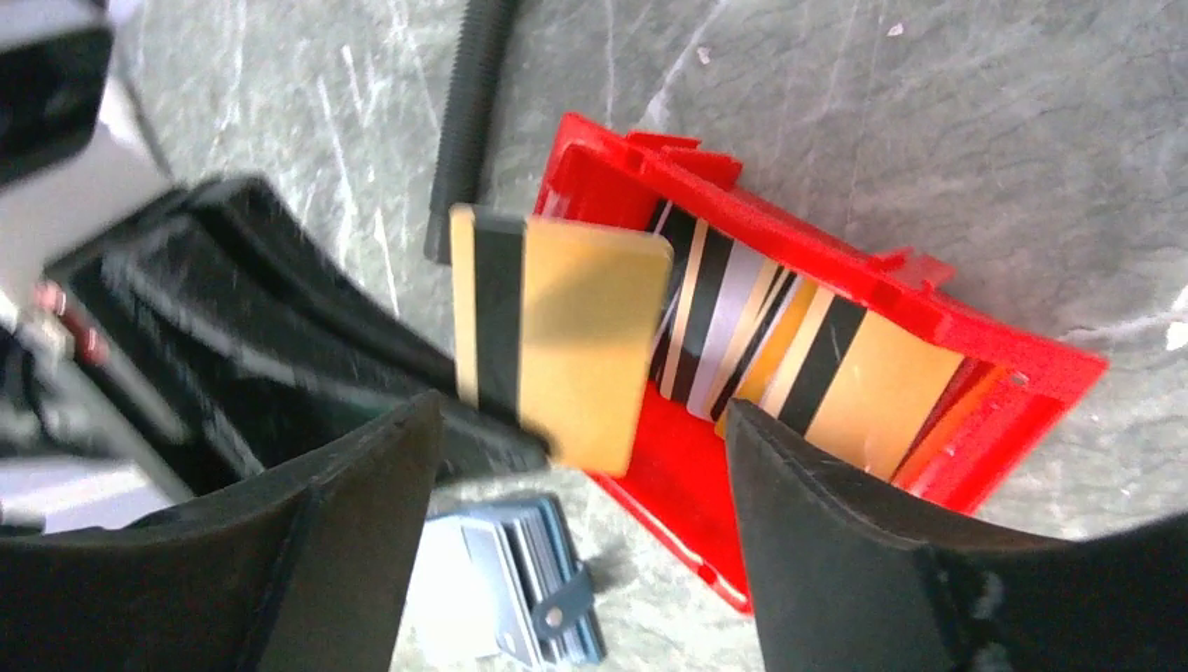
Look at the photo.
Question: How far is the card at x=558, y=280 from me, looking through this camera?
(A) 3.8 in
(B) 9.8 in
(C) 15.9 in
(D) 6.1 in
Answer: (D) 6.1 in

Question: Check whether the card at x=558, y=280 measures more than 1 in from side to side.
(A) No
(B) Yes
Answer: (B) Yes

